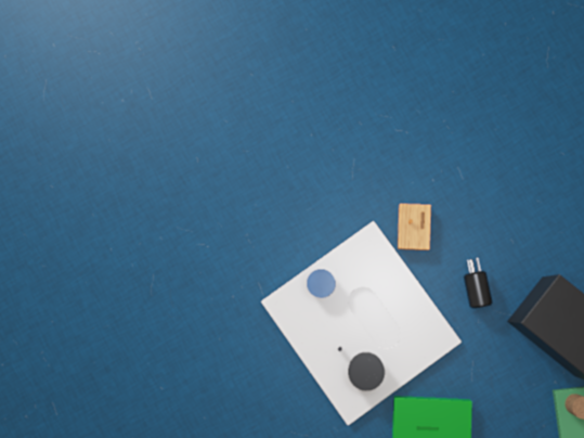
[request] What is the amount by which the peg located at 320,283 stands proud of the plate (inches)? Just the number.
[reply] 0.9
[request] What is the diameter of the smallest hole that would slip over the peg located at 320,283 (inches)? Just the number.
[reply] 1.5
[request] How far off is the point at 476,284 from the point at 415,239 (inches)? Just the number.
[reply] 3.9
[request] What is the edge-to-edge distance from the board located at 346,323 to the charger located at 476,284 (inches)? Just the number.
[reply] 1.4
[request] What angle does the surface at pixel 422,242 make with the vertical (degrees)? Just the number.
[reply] 90
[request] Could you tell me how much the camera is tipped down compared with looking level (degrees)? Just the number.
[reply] 80
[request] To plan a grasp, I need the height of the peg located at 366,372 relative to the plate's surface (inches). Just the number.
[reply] 1.1
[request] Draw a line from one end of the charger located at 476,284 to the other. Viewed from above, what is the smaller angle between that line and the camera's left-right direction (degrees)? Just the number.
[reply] 80
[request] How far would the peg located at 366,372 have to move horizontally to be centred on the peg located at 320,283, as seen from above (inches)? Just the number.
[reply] 5.1
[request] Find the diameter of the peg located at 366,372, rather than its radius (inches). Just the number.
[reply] 1.9
